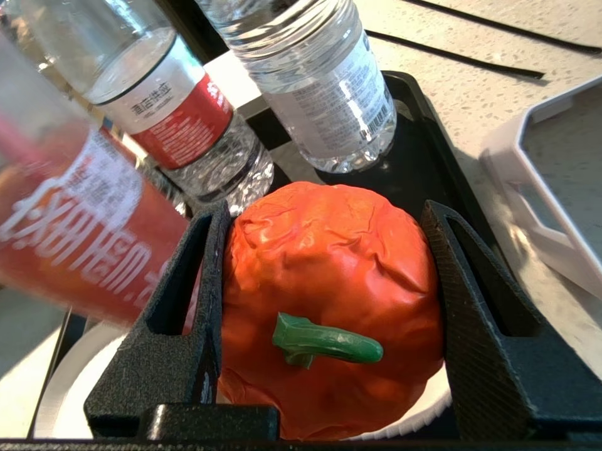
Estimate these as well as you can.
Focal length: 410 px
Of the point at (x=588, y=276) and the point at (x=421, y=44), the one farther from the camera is the point at (x=421, y=44).
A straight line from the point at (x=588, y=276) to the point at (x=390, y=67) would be 23.1 centimeters long.
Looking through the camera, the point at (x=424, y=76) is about 29.7 centimeters away.
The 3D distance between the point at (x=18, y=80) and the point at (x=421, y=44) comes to 28.2 centimeters.
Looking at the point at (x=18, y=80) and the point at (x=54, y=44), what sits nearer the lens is the point at (x=18, y=80).
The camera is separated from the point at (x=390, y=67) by 32.0 centimeters.
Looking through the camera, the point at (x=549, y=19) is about 27.3 centimeters away.
